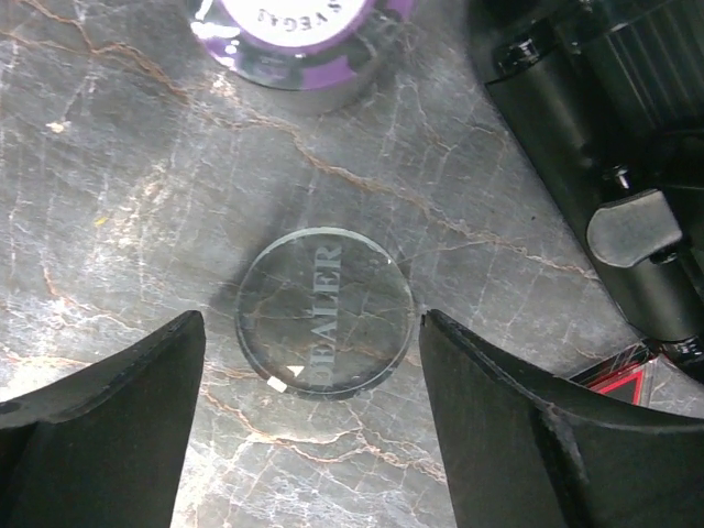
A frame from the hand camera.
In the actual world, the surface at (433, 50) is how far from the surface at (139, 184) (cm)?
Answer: 9.8
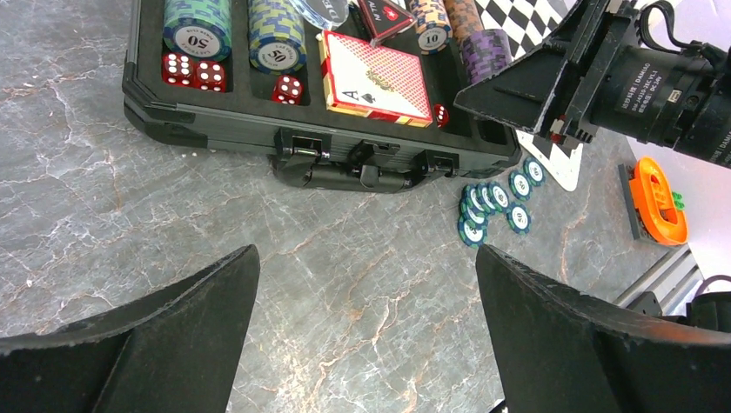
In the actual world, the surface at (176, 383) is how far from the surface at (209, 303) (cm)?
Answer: 2.2
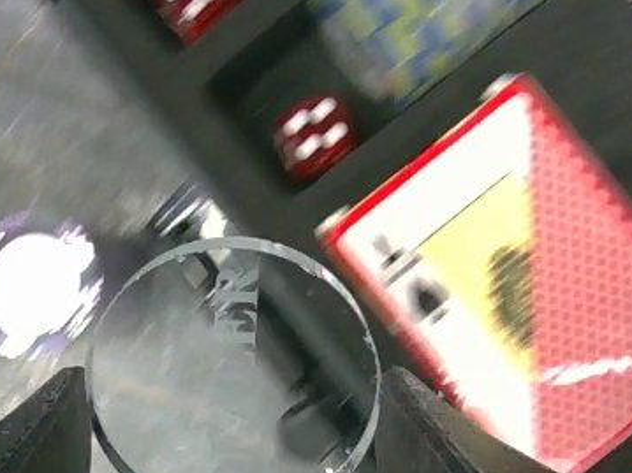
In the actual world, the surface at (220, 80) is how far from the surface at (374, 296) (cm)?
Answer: 7.4
